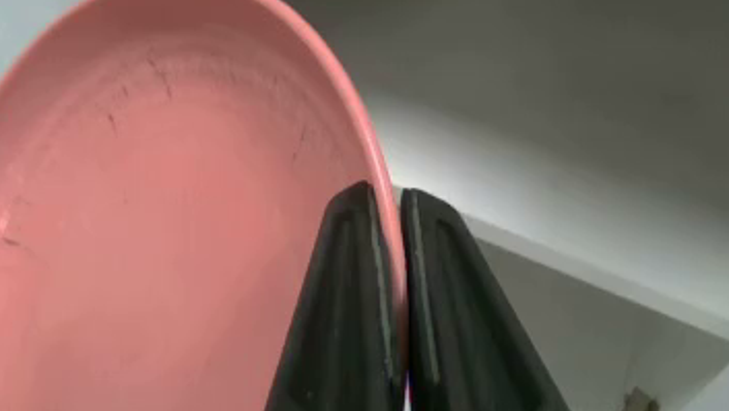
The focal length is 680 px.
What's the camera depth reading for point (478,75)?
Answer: 0.549 meters
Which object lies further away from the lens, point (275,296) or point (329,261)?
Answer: Point (275,296)
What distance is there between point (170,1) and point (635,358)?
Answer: 0.593 meters
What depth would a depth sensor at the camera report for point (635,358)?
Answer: 0.638 meters
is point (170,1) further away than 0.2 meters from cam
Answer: No
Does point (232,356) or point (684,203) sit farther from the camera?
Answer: Point (684,203)
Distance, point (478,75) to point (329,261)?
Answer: 0.467 meters
